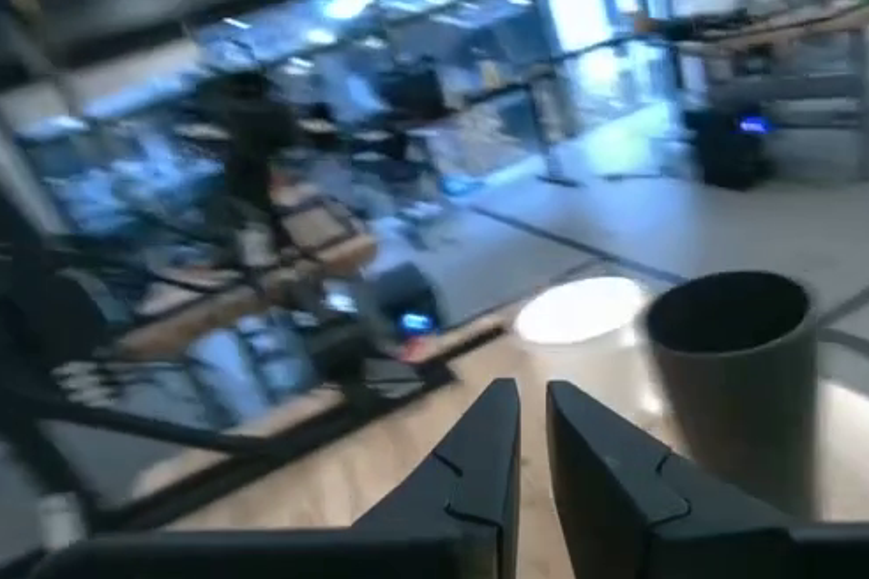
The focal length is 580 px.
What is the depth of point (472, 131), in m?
4.496
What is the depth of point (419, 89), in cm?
427.6
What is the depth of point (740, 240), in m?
2.816
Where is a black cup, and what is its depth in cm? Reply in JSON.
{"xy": [730, 325], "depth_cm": 28.3}
